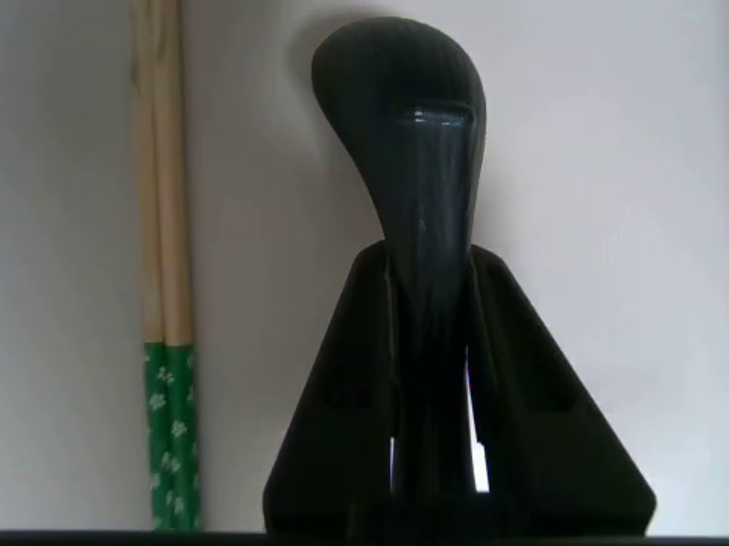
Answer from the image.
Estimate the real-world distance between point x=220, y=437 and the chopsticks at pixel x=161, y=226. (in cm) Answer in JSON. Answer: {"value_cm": 7}
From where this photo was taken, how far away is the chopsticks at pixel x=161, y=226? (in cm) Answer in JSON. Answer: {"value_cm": 16}
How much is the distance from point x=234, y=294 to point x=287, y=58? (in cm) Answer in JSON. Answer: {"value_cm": 8}
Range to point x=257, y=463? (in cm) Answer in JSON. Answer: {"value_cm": 17}
